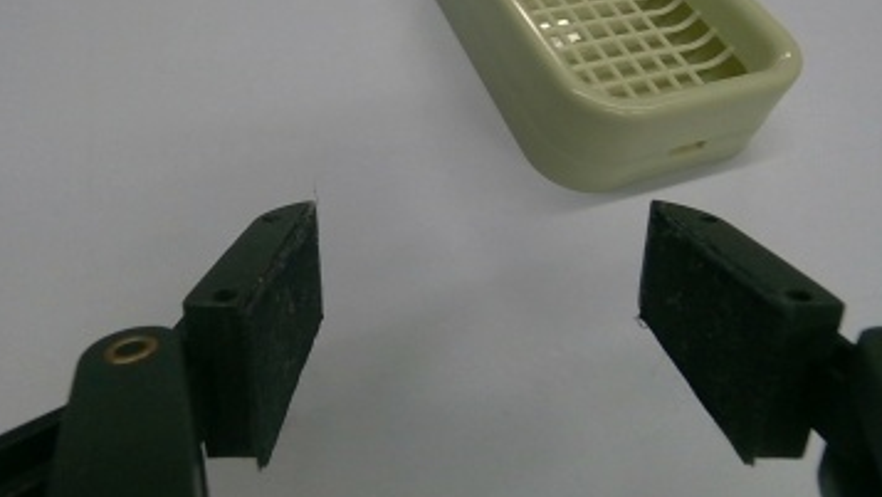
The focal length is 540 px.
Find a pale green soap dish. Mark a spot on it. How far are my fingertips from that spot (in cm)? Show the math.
Where the fingertips would meet: pixel (470, 243), depth ≈ 11.4 cm
Pale green soap dish: pixel (638, 63), depth ≈ 18.0 cm
Ahead = object depth - fingertip depth = 18.0 - 11.4 = 6.6 cm
Right of the fingertips ≈ 6.2 cm
Down from the fingertips ≈ -5.6 cm
Total distance = √(ahead² + right² + down²) = √(6.6² + 6.2² + (-5.6)²) = 10.6 cm
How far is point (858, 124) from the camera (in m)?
0.196
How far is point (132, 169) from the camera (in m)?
0.160
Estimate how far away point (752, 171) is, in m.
0.180
